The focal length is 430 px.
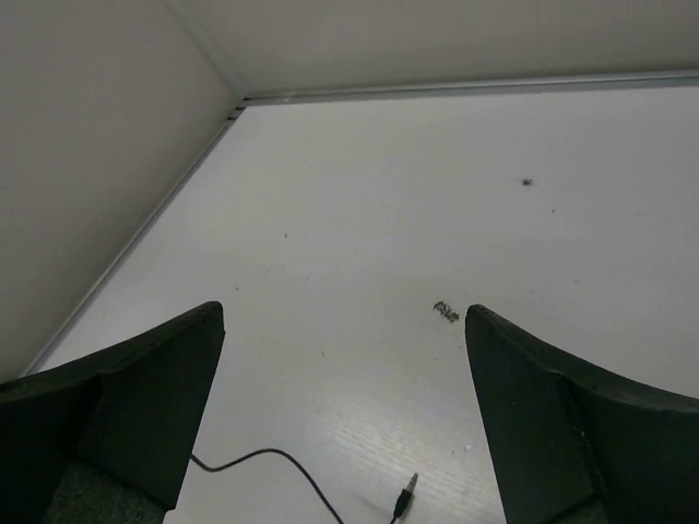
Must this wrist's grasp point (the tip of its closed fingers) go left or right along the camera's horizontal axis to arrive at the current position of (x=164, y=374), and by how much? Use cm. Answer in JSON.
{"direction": "left", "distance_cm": 4.2}

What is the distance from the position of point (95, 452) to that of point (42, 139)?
739 mm

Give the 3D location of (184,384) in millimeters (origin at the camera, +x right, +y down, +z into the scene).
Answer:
(-48, 35, 117)

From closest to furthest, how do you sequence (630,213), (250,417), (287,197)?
1. (630,213)
2. (250,417)
3. (287,197)

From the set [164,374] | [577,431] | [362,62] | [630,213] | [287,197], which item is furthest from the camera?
[362,62]

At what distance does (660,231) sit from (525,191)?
0.416 feet

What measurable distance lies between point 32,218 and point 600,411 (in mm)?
795

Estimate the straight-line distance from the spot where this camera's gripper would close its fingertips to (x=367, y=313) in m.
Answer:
0.292

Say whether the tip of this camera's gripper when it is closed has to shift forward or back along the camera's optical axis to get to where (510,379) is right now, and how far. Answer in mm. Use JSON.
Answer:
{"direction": "back", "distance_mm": 43}

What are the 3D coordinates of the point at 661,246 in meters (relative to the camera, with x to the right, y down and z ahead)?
(0.253, -0.011, 0.355)

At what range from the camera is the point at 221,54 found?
32.20 inches

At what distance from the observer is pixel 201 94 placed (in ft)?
2.710

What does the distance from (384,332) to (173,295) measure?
329mm

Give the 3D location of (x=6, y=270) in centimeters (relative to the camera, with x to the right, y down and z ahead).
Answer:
(-52.8, 1.7, 63.4)

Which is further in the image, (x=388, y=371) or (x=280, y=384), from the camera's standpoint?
(x=280, y=384)

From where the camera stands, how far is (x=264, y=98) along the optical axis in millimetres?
835

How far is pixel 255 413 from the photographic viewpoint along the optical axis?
42.7 cm

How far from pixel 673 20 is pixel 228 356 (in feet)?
1.930

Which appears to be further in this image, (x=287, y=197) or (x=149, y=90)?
(x=149, y=90)

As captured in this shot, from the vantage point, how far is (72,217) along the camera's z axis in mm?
690

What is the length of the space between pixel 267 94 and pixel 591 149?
62.3 cm

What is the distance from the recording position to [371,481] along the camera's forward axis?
1.129 feet

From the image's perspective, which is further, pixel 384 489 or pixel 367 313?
pixel 367 313

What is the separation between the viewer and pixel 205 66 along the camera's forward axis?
32.36 inches

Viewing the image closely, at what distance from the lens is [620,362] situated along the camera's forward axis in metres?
0.319

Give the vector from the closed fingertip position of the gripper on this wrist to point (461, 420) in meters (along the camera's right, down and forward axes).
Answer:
(0.088, 0.111, 0.193)

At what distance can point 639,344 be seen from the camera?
321 mm
